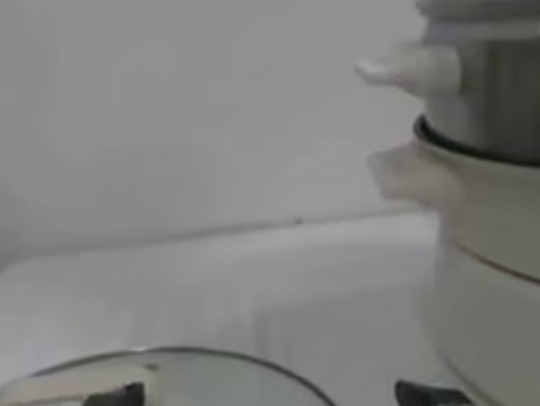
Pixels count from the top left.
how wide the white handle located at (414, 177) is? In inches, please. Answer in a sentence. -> The white handle located at (414, 177) is approximately 1.2 inches in width.
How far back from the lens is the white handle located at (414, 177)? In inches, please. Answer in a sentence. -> The white handle located at (414, 177) lies at roughly 13.4 inches from the camera.
